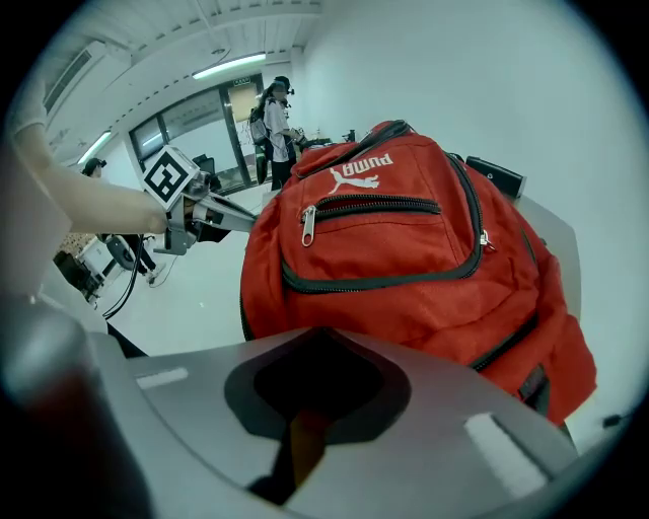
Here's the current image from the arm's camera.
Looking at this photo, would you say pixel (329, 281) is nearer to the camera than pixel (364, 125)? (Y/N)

Y

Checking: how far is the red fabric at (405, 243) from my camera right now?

11.5 cm

